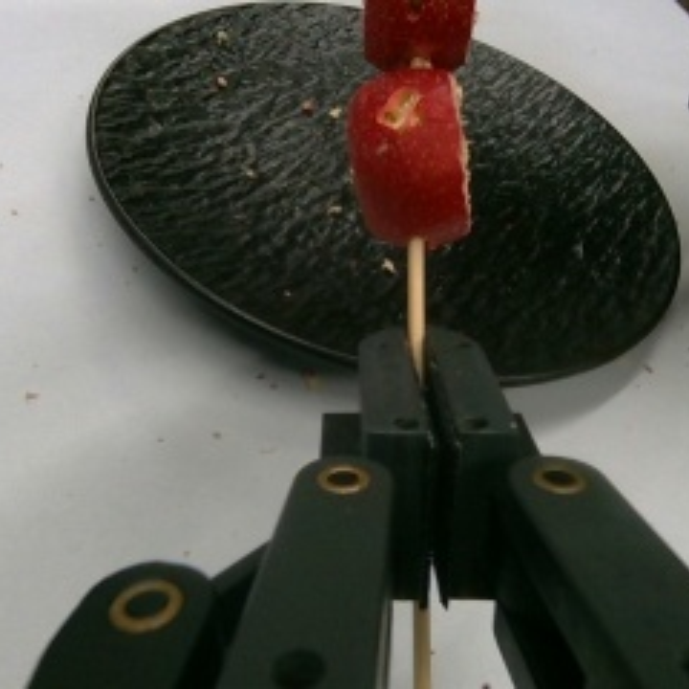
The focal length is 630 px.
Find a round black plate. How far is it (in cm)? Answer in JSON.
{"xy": [216, 127], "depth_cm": 22.1}
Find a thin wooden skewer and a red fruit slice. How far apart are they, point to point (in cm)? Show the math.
Thin wooden skewer: at (414, 334), depth ≈ 10.4 cm
Red fruit slice: at (403, 119), depth ≈ 9.2 cm
Offset in the image plane ≈ 3.2 cm
Depth offset = 10.4 − 9.2 = 1.2 cm
Straight-line distance = √(offset in the image plane² + depth offset²) = √(3.2² + 1.2²) = 3.4 cm
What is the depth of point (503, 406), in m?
0.08
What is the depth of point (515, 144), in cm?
25.9
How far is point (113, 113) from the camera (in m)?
0.20
